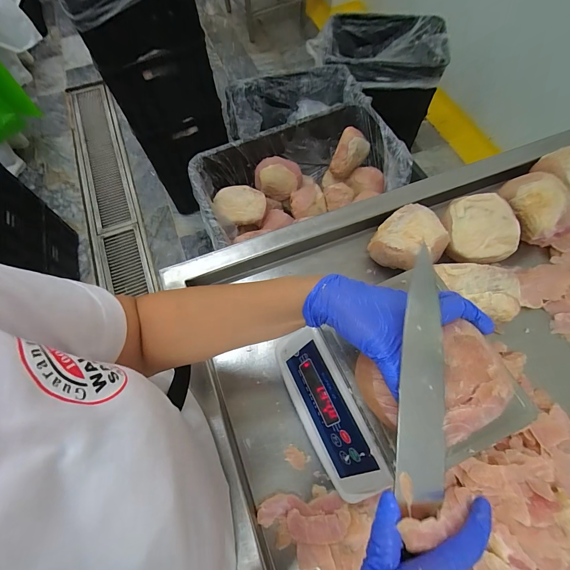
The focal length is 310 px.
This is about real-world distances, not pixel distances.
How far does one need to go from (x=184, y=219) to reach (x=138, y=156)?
0.524 meters

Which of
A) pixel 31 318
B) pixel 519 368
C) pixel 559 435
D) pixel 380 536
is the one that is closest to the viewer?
pixel 31 318

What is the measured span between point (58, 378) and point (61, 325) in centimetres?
6.1

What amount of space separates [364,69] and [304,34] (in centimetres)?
117.8

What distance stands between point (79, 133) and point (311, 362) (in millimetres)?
2320

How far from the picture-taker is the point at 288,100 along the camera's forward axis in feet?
4.472

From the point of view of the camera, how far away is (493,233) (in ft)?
1.746

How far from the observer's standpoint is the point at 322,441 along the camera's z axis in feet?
1.386

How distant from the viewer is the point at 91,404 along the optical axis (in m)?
0.201

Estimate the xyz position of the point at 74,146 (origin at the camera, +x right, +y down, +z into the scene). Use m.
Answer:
(-1.190, -0.781, 1.780)

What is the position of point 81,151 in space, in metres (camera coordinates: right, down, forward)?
(-1.180, -0.772, 1.826)

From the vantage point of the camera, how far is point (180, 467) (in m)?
0.252

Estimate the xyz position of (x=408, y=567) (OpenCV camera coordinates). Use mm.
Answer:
(93, 212, 237)

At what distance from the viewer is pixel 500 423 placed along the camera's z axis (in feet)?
1.120

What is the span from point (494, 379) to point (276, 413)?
0.305 metres

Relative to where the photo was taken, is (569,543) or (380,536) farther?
(569,543)

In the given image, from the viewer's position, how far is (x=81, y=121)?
2.039 metres

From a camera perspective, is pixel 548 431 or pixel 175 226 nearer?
pixel 548 431

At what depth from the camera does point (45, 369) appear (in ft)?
0.609

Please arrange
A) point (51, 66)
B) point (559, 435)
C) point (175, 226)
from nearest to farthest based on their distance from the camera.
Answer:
1. point (559, 435)
2. point (175, 226)
3. point (51, 66)

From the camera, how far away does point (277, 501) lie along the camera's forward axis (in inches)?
16.80

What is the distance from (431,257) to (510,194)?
21.1 centimetres

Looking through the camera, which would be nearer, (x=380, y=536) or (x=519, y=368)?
(x=380, y=536)
